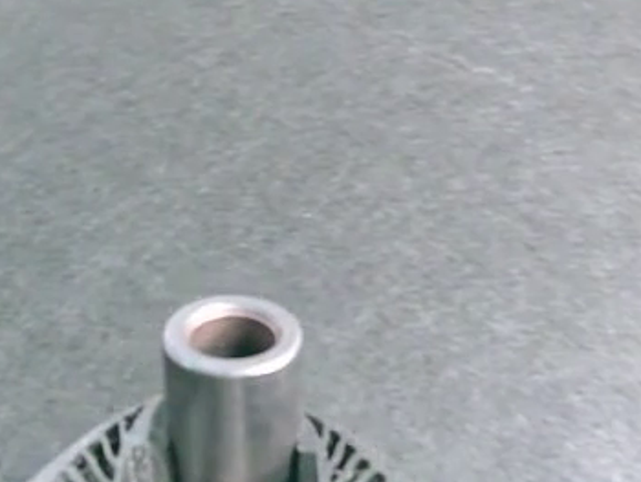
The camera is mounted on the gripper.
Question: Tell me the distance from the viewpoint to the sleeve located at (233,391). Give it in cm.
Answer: Approx. 11.2 cm

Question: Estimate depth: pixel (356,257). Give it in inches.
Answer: Approx. 8.8 in

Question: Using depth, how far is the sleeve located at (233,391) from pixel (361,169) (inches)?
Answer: Approx. 5.5 in

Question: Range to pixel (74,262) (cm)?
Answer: Approx. 21.2 cm

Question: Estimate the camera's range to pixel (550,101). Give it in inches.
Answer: Approx. 10.6 in

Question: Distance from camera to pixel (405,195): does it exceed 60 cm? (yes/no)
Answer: No

